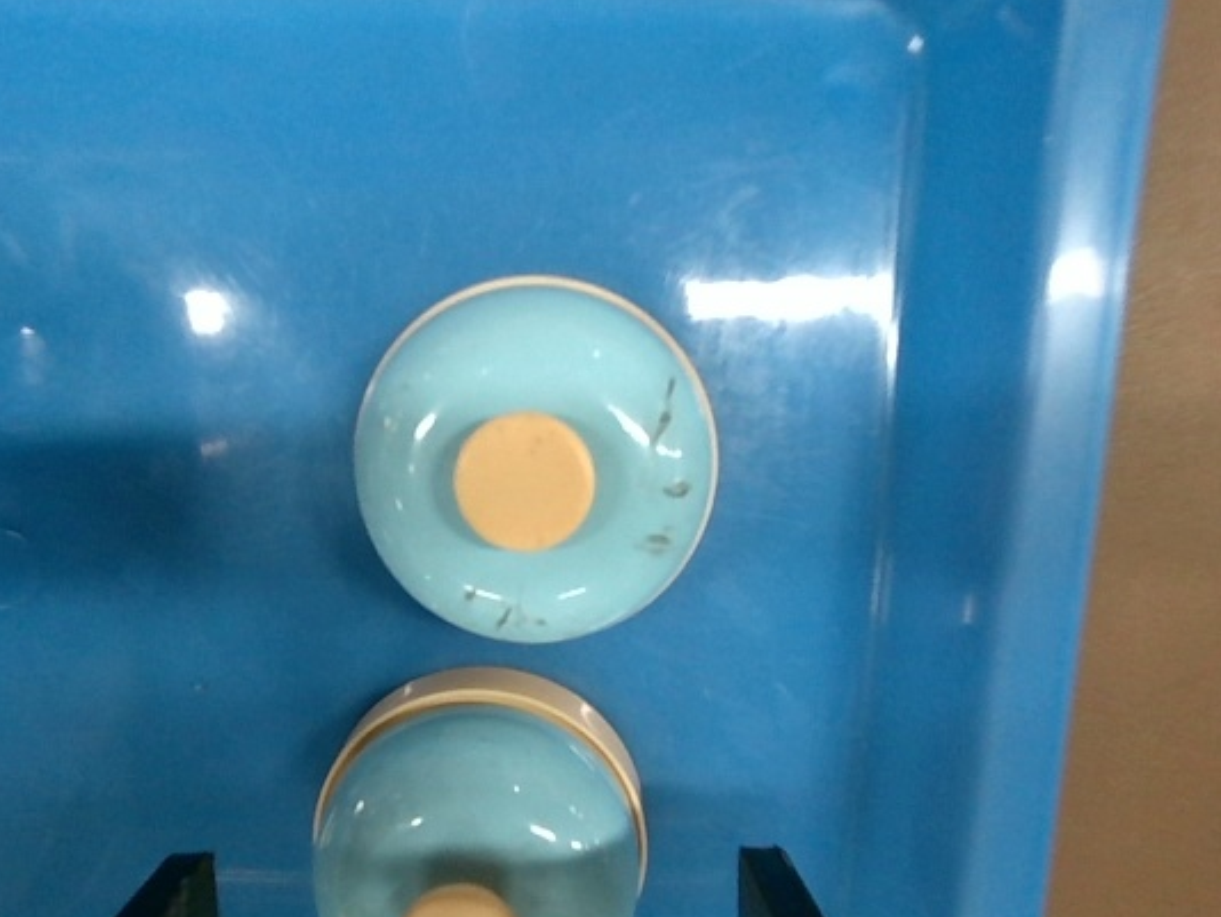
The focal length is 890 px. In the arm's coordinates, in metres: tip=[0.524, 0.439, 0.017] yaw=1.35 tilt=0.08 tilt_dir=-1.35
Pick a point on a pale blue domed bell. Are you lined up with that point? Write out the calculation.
Pale blue domed bell: pixel (479, 851)
Spot straight below the gripper: (477, 865)
Error right in the image ≈ 0.003 m
Error up in the image ≈ 0.013 m
Image right, in the arm's axes = (cos(yaw), sin(yaw)) = (cos(1.35), sin(1.35)) = (0.219, 0.976)
Image up, in the arm's axes = (-sin(yaw), cos(yaw)) = (-0.976, 0.219)
Move = error right × image right + error up × image up = 0.003 × (0.219, 0.976) + 0.013 × (-0.976, 0.219) = (-0.012, 0.006) m
Target = tip + move = (0.524, 0.439) + (-0.012, 0.006) = (0.512, 0.445) m
Distance to move = √((-0.012)² + 0.006²) = 0.013 m
Lined up (within 0.02 m)? 0.013 < 0.02, so yes
